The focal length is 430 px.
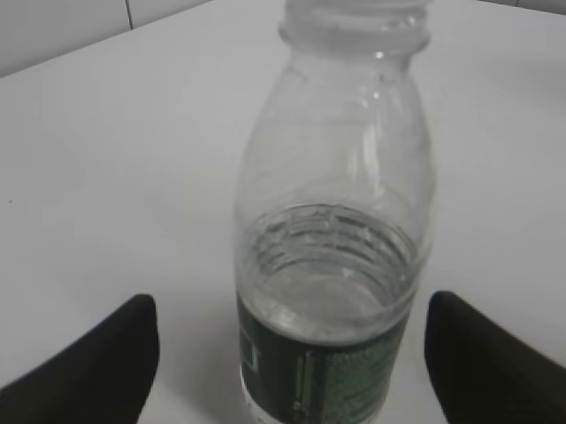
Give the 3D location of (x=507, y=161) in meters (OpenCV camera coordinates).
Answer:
(0.168, -0.029, 0.331)

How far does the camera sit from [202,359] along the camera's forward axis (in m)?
0.205

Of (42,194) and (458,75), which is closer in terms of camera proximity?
(42,194)

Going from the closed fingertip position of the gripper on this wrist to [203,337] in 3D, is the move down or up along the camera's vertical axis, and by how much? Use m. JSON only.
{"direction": "down", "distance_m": 0.035}

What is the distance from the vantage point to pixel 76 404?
0.077m

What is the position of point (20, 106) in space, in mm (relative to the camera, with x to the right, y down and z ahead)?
(-216, -76, 356)

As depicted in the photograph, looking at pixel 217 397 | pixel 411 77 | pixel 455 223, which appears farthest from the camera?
pixel 411 77

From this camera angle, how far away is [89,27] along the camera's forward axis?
19.40 inches

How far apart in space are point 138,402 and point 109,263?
5.95 inches

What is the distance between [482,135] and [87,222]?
0.993ft

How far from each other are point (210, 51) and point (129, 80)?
0.334ft

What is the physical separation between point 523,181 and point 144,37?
39.8cm

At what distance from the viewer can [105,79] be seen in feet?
1.313

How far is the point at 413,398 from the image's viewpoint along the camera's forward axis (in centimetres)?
19.0

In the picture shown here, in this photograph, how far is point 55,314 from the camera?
0.717 feet

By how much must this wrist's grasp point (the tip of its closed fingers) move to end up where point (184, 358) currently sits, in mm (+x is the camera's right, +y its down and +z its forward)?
(-50, 42, 85)

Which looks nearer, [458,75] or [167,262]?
[167,262]

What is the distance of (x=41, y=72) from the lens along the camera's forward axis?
15.67 inches

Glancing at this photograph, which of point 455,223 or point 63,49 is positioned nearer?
point 455,223

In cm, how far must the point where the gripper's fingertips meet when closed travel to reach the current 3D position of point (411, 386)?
10.5

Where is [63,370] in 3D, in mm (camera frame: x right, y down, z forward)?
(-41, 32, 81)

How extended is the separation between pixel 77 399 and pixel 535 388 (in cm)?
7.9

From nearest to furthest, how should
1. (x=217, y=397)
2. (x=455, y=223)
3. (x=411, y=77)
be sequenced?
(x=217, y=397) < (x=455, y=223) < (x=411, y=77)

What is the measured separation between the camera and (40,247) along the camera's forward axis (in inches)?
9.83

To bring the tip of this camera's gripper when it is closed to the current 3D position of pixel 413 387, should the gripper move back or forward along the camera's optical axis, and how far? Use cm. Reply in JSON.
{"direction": "forward", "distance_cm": 7.4}

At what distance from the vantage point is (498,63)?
18.80 inches

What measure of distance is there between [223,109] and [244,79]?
0.199 feet
